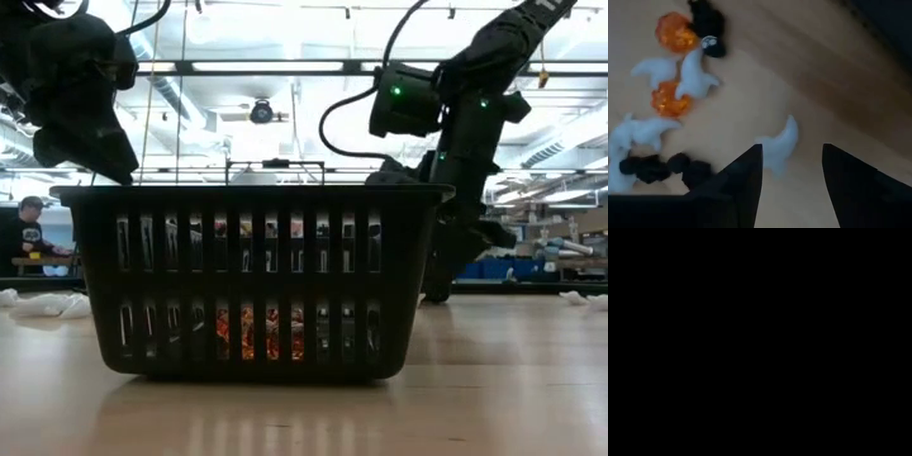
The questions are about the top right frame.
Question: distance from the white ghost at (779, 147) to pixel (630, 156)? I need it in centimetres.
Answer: around 11.3 cm

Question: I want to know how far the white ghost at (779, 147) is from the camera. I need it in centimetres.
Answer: around 12.6 cm

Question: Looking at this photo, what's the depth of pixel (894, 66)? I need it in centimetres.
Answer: around 10.3 cm

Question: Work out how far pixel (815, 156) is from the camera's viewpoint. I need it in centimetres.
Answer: around 12.0 cm

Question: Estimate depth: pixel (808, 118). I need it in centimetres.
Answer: around 11.9 cm

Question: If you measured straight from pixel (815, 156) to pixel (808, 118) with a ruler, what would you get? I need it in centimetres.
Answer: around 2.3 cm

